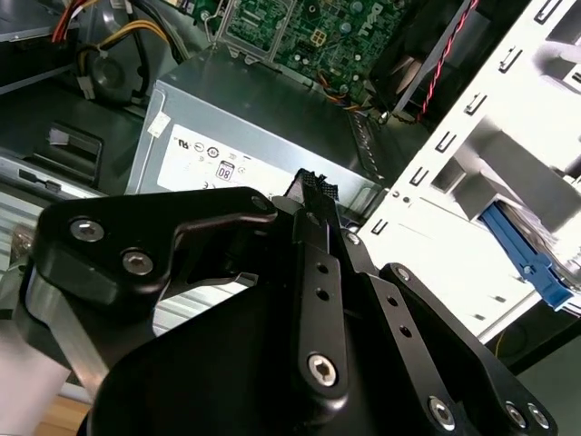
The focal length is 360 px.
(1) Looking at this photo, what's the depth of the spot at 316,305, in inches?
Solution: 3.1 in.
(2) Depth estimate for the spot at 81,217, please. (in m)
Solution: 0.075 m.
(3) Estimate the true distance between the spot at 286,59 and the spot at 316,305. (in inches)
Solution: 10.8 in.
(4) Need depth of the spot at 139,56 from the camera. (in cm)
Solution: 32.1 cm.
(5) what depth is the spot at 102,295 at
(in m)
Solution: 0.067 m.
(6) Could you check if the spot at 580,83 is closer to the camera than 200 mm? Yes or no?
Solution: No.
